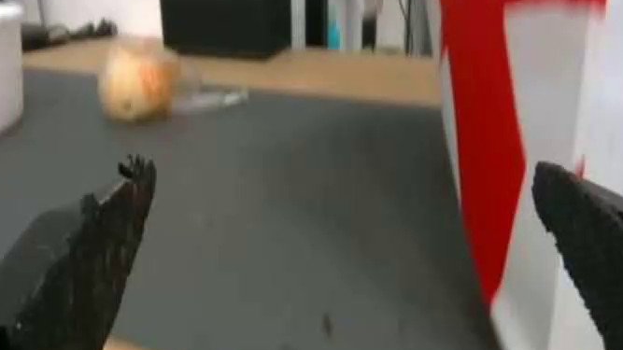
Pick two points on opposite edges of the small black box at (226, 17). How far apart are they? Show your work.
Physical size ≈ 22.9 cm
Edge pixels: (162, 17), (290, 17)
Size in the image = 290 − 162 = 128 px
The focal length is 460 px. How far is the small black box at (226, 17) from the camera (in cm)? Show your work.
Distance from the camera = focal length × physical size / size in the image = 460 × 22.9 / 128 = 82.3 cm
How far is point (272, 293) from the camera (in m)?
0.29
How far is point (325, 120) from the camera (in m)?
0.53
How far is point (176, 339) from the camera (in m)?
0.26
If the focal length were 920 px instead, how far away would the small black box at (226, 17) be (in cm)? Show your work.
Distance from the camera = focal length × physical size / size in the image = 920 × 22.9 / 128 = 164.6 cm
